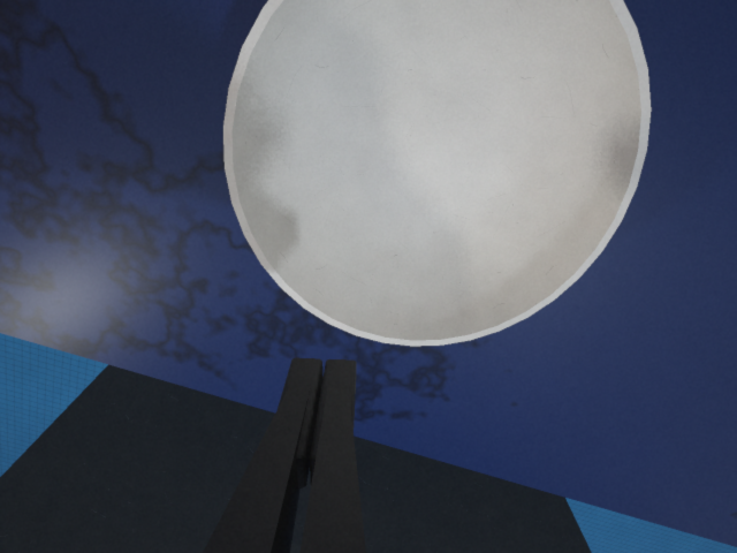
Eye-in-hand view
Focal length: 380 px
Input: Guess how far point (219, 275) is from the lens. Answer in a sentence.
Output: In camera coordinates, point (219, 275) has a depth of 20.0 cm.
Input: Tell me how far into the scene point (38, 161) sits, measured from the camera. Answer in a sentence.
Output: In camera coordinates, point (38, 161) has a depth of 17.4 cm.
Input: What's nearer the camera in this picture, the bowl seen at (434, 156) or point (570, 324)? Answer in a sentence.
Output: Looking at the bowl seen at (434, 156) and point (570, 324), what sits nearer the lens is the bowl seen at (434, 156).
Input: From the camera's point of view, is point (521, 375) more than 40 cm away?
Output: no
